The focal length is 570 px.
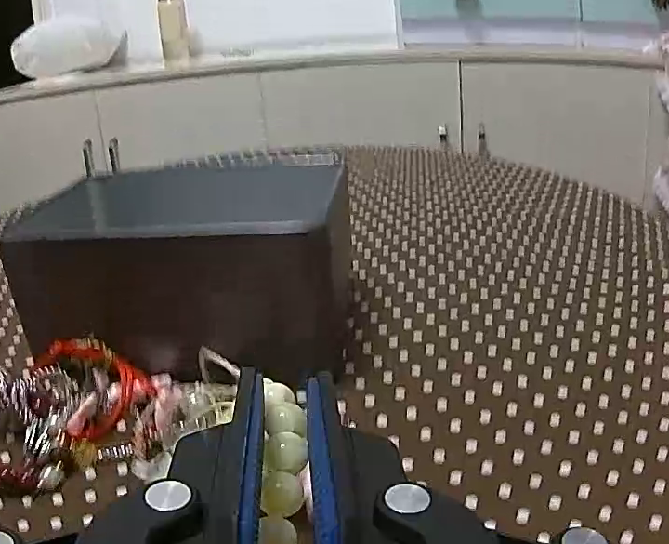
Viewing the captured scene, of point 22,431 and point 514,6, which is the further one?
point 514,6

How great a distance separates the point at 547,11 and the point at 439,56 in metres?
0.260

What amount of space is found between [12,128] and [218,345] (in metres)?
1.232

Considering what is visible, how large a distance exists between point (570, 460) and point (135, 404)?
15.6 cm

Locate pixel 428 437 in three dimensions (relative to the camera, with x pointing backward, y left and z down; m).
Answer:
(-0.195, -0.034, 0.058)

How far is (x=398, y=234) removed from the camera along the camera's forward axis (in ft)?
1.183

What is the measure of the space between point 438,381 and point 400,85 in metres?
0.873

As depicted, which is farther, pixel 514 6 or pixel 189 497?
pixel 514 6

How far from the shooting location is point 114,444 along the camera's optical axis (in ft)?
0.630

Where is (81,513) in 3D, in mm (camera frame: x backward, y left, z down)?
(-163, 81, 80)

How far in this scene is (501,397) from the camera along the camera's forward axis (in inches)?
8.26

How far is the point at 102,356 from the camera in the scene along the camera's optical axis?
214 mm

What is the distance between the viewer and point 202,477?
84 millimetres

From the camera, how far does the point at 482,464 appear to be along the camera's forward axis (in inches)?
7.13

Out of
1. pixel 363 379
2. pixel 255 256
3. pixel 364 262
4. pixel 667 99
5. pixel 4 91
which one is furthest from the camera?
pixel 4 91

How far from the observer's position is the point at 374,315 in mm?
273

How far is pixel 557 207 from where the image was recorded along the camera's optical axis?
38.5cm

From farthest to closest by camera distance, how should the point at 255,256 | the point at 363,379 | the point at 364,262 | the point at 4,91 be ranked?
the point at 4,91, the point at 364,262, the point at 363,379, the point at 255,256

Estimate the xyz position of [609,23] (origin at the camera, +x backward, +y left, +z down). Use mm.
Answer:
(-967, -556, -478)

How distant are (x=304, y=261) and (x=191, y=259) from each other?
4.1 centimetres

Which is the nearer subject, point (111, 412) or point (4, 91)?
point (111, 412)

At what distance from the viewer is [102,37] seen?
4.581 ft

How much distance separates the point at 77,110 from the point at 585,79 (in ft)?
3.394
